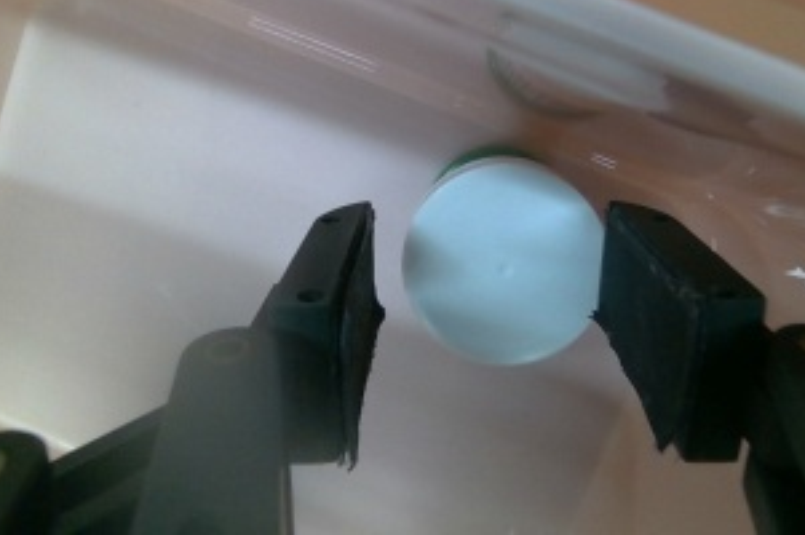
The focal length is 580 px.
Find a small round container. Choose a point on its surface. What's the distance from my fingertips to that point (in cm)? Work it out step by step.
Where the fingertips would meet: at (483, 247), depth ≈ 11.2 cm
Small round container: at (506, 231), depth ≈ 8.9 cm
Forward = object depth − fingertip depth = 8.9 − 11.2 = -2.3 cm
Right of the fingertips ≈ 0.2 cm
Down from the fingertips ≈ -0.4 cm
Straight-line distance = √(forward² + right² + down²) = √((-2.3)² + 0.2² + (-0.4)²) = 2.3 cm
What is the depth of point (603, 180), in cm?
16.5
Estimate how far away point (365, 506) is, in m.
0.182
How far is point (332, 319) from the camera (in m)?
0.072
